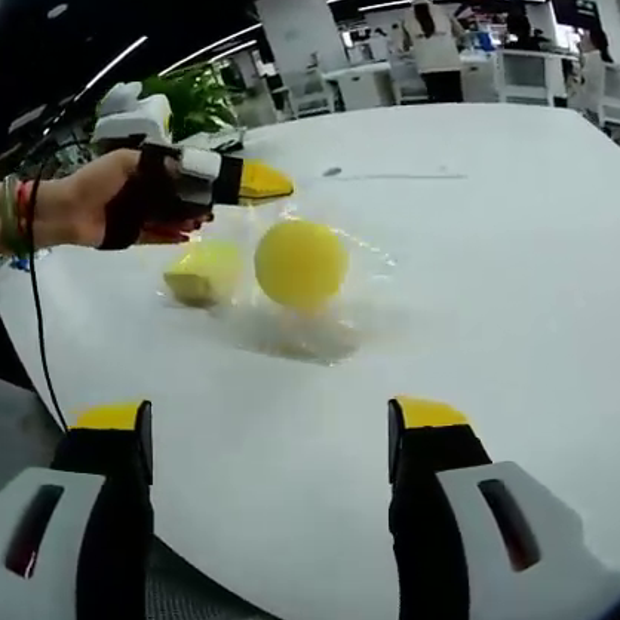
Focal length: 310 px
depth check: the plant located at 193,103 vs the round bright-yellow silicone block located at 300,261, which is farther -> For the plant located at 193,103 versus the round bright-yellow silicone block located at 300,261, the deeper object is the plant.
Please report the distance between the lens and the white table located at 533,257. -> In camera coordinates, the white table located at 533,257 has a depth of 24.9cm.
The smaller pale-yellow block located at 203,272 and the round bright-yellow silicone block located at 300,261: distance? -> The 3D distance between the smaller pale-yellow block located at 203,272 and the round bright-yellow silicone block located at 300,261 comes to 14.8cm.
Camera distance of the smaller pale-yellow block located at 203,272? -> From where the picture was taken, the smaller pale-yellow block located at 203,272 is about 36.8cm away.
